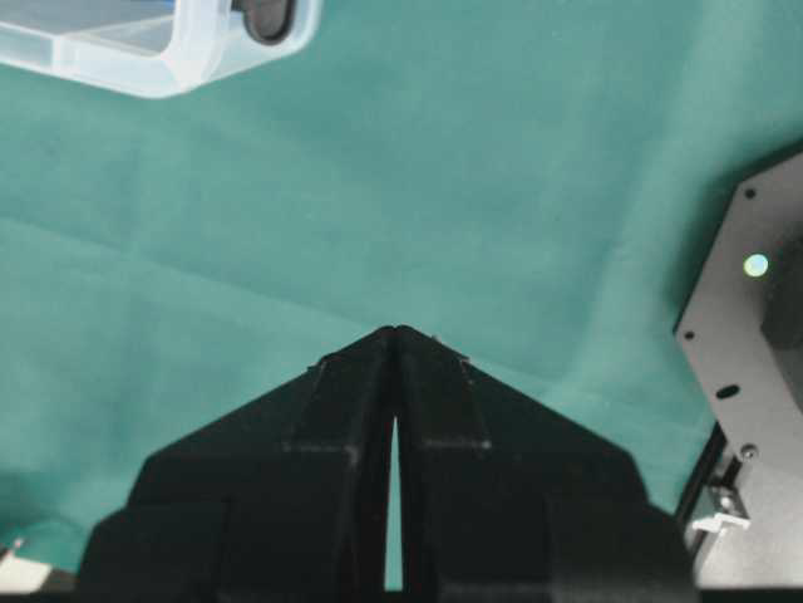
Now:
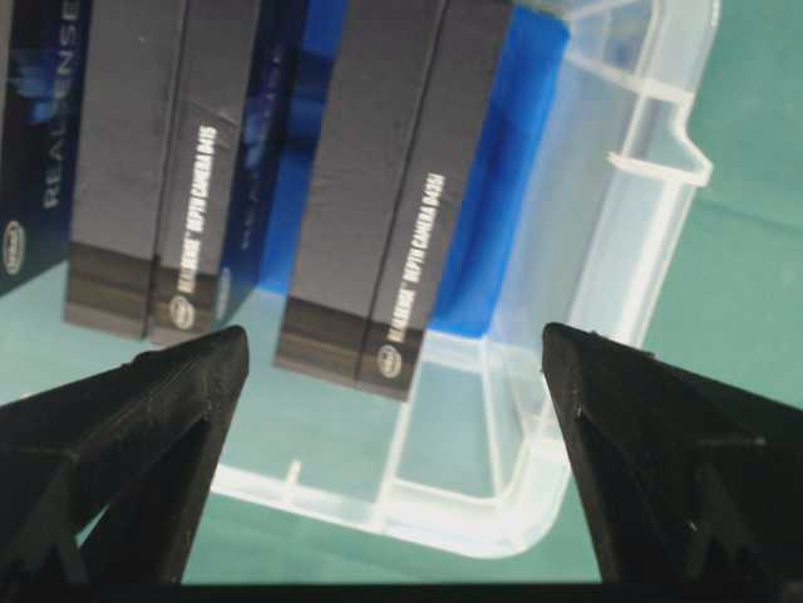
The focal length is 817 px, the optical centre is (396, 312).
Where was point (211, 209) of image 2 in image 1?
out of view
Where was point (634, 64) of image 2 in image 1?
out of view
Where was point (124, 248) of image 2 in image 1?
out of view
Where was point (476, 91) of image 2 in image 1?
out of view
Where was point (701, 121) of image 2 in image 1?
out of view
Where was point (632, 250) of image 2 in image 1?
out of view
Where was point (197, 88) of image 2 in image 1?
out of view
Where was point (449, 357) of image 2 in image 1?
out of view
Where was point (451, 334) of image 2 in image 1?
out of view
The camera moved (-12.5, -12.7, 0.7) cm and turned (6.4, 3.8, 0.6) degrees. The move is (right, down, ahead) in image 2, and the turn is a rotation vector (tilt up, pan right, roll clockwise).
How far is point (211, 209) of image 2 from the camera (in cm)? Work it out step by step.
Same point in image 1: out of view, so can't triangulate
Depth by eye ≈ 29.1 cm
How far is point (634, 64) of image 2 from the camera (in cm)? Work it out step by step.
Same point in image 1: out of view, so can't triangulate
Depth by eye ≈ 23.0 cm
